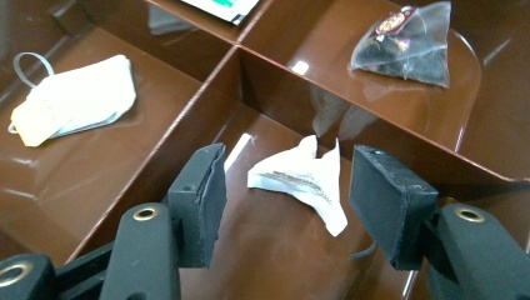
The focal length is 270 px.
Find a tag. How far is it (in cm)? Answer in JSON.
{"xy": [35, 123], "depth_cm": 14.5}
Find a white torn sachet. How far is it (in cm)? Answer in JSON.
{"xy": [303, 178], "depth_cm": 12.2}
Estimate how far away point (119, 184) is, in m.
0.142
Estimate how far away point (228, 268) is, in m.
0.129
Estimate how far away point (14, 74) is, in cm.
15.5
